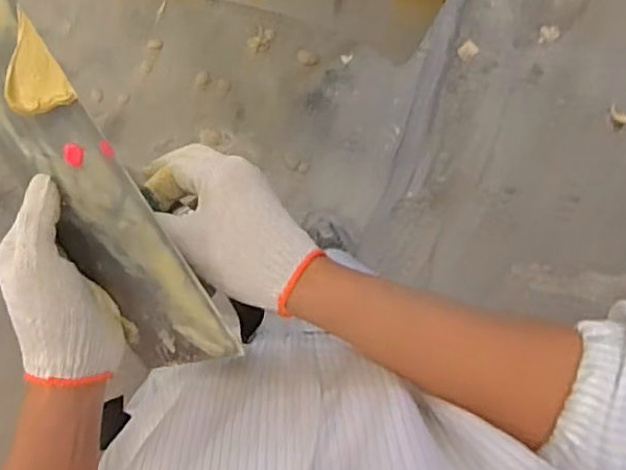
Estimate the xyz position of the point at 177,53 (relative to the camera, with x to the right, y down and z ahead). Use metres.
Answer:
(-0.348, -0.469, 1.438)

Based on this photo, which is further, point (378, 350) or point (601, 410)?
point (378, 350)

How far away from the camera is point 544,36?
5.271 feet

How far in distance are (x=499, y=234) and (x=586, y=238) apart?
0.607ft

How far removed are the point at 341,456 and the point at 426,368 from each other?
76 millimetres

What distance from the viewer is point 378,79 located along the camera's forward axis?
1.49m

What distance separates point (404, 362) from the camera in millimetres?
390

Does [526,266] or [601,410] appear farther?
[526,266]

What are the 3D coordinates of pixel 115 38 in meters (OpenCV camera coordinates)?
(-0.512, -0.512, 1.405)

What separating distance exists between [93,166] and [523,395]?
0.27 m

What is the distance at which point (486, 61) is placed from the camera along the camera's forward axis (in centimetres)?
160.2

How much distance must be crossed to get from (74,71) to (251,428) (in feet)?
4.14

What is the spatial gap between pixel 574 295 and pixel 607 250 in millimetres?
136

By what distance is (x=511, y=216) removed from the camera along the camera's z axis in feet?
5.17

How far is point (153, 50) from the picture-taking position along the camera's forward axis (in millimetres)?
1427

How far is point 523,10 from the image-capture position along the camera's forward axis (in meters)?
1.60

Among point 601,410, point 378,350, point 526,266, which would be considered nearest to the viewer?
point 601,410

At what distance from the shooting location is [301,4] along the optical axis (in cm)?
76.8

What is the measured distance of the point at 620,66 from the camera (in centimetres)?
160.4

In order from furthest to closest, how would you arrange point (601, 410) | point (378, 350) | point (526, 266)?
point (526, 266)
point (378, 350)
point (601, 410)

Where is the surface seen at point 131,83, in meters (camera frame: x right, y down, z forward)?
(-0.465, -0.389, 1.414)

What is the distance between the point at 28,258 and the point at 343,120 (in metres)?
1.24
